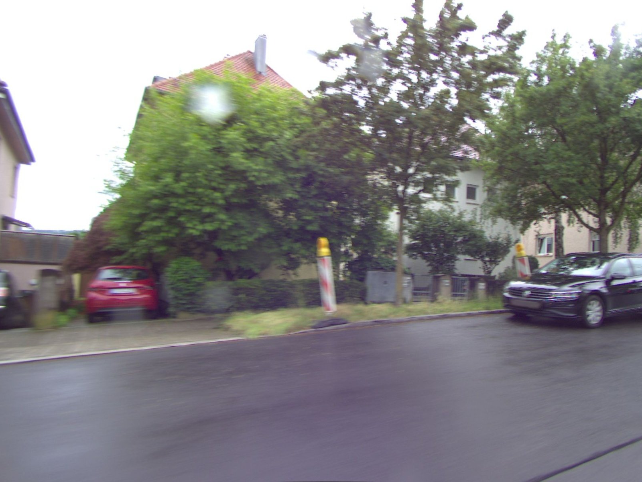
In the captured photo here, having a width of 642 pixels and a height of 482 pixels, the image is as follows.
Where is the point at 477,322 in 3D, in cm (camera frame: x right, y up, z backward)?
(311, -155, -776)

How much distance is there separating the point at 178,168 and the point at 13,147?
13952 mm

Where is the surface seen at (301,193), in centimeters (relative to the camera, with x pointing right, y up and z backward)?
(-59, 135, -1177)

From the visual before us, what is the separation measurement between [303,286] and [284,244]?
1397mm

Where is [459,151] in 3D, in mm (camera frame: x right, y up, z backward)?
(3271, 2028, -9256)

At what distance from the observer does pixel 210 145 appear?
432 inches

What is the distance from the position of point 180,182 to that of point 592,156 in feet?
44.7

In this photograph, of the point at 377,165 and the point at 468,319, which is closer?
the point at 468,319

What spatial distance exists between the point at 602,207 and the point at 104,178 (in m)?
16.2

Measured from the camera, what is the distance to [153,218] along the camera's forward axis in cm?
1032

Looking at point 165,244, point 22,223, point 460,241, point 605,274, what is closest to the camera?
point 605,274

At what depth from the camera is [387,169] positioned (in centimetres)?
975

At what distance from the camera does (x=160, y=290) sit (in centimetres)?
1288

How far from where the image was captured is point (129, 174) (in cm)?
1109

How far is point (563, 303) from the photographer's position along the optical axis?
759 centimetres

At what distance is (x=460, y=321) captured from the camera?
8.34m

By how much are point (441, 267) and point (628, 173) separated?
772cm

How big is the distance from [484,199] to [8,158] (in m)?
23.9

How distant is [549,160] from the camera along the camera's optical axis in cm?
1139

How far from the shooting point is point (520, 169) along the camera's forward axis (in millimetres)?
12688

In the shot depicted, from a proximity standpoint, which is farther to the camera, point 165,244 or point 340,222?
point 340,222

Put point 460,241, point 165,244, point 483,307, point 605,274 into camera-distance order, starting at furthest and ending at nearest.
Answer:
point 460,241 > point 165,244 > point 483,307 > point 605,274

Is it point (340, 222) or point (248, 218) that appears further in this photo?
point (340, 222)
